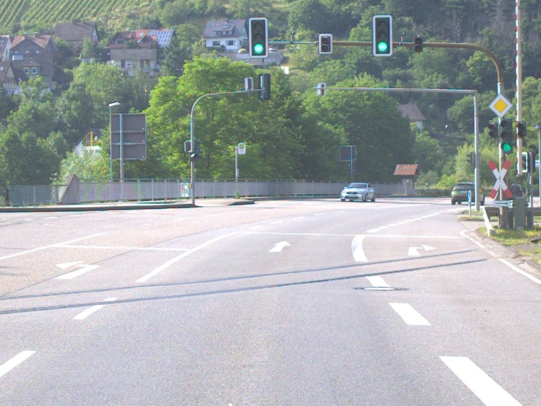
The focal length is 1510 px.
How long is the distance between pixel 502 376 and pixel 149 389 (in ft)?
10.1

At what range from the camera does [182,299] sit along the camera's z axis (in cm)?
2020

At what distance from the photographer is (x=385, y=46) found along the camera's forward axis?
1934 inches

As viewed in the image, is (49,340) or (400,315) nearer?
(49,340)

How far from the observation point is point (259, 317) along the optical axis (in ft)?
56.8

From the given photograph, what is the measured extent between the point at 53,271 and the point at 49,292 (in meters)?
4.51

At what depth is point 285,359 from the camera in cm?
1321

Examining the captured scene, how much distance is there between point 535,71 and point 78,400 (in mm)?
41688

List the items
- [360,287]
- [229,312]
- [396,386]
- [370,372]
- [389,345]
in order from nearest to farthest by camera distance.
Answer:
[396,386] → [370,372] → [389,345] → [229,312] → [360,287]

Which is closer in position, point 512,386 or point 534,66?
point 512,386

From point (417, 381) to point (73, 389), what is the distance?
2.75 metres

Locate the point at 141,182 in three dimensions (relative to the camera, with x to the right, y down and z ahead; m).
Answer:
(-6.71, -1.04, 78.61)

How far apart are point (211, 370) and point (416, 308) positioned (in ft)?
23.4

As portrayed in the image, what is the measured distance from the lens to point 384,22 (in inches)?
1934

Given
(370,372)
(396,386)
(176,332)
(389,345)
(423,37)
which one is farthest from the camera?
(423,37)

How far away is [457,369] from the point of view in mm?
12791

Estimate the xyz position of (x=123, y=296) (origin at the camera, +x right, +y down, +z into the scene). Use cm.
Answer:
(-198, 125, 2037)

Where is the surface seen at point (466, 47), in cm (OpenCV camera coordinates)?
(637, -502, 4899)

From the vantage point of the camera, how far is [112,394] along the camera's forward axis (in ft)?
35.8

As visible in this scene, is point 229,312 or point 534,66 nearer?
point 229,312

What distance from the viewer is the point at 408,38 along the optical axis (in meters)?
49.2

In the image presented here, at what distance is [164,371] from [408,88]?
6312cm

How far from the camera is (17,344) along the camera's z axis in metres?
14.1
